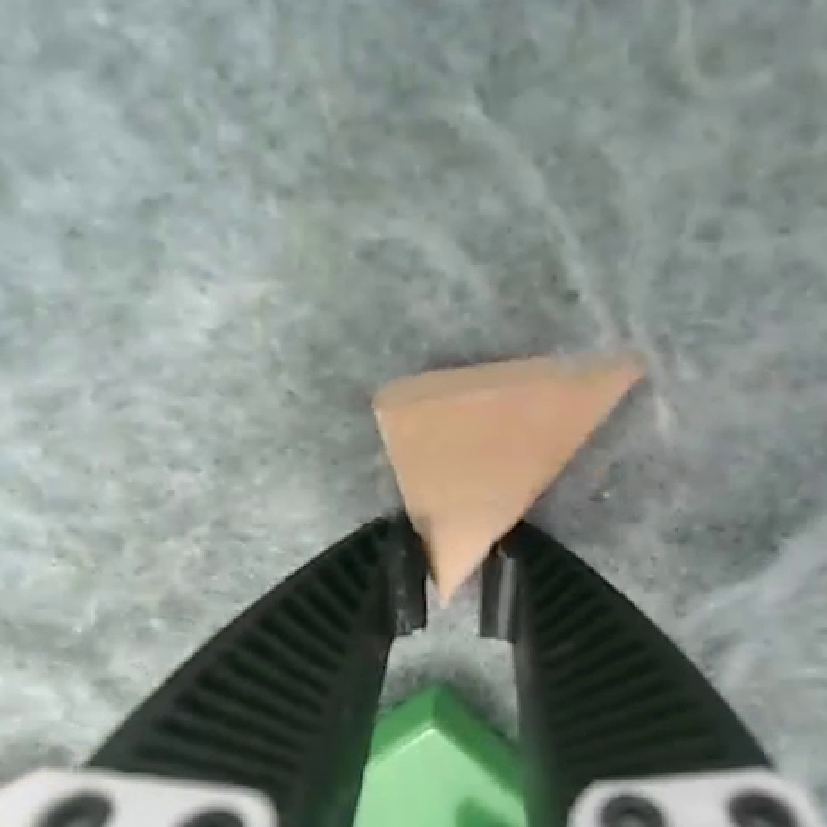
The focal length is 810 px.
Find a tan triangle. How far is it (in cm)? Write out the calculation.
Location: (487, 444)
Endpoints: (419, 374), (547, 486)
Apparent size = sqrt((547 - 419)**2 + (486 - 374)**2) = 170 px
Real size ~ 2.3 cm
Distance from the camera = focal length * real size / apparent size = 810 * 2.3 / 170 = 11.0 cm
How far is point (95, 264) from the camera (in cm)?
10.6
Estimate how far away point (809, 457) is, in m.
0.110
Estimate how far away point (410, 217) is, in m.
0.101
